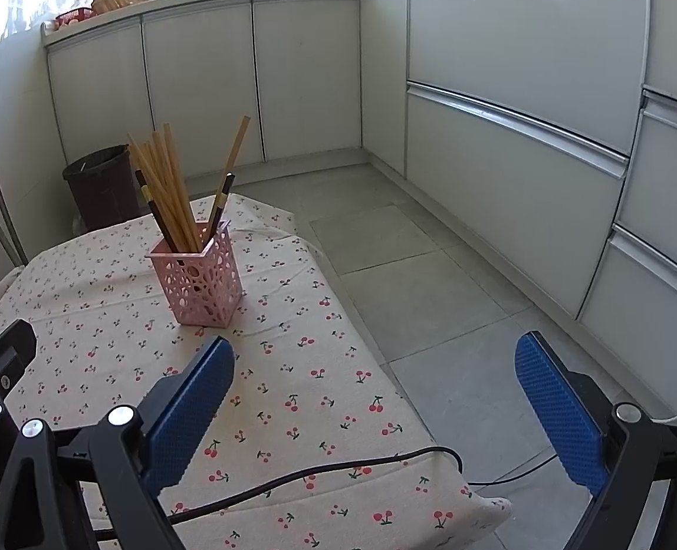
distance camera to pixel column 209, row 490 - 0.25 meters
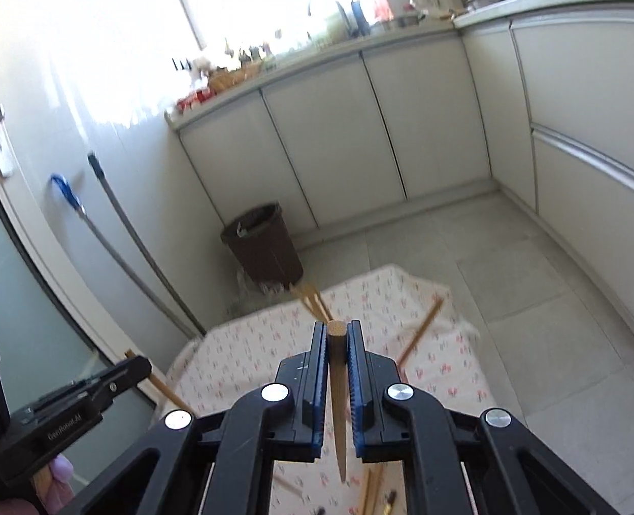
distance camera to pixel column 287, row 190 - 1.28 meters
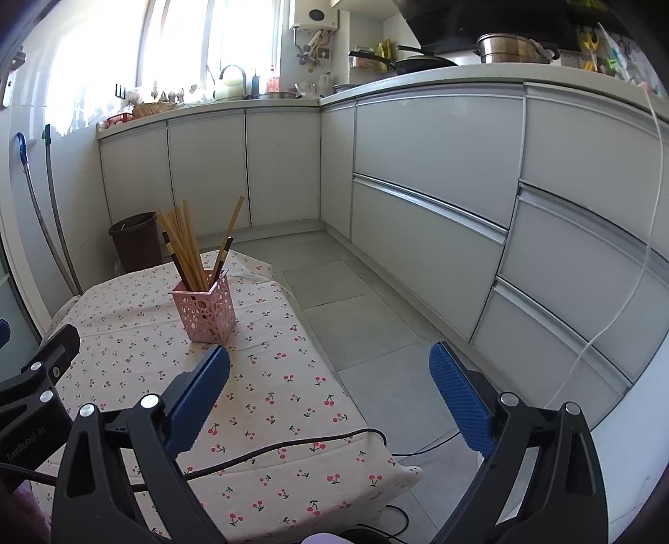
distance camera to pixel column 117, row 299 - 0.46 meters
